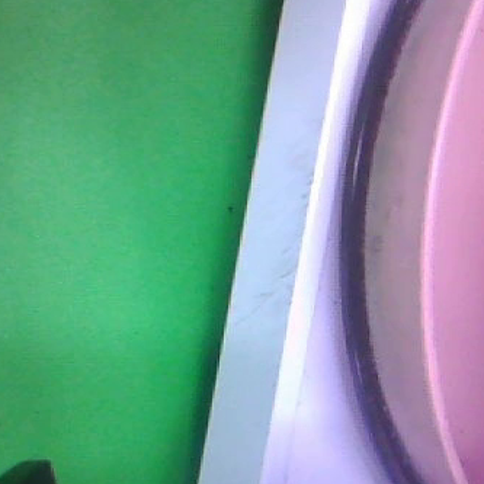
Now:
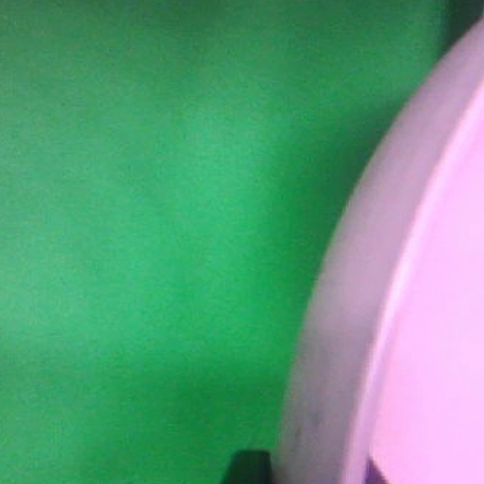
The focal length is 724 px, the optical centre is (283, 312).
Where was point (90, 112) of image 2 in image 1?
out of view
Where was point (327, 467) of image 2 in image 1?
moved
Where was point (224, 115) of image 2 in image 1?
out of view
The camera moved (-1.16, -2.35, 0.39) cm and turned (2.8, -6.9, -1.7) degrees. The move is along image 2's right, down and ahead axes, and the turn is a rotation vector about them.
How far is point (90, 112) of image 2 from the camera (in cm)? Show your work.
In image 1: out of view, so can't triangulate
Depth by eye ≈ 17.0 cm
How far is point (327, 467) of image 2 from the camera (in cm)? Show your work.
In image 1: it moved, so can't triangulate
Depth by eye ≈ 8.6 cm
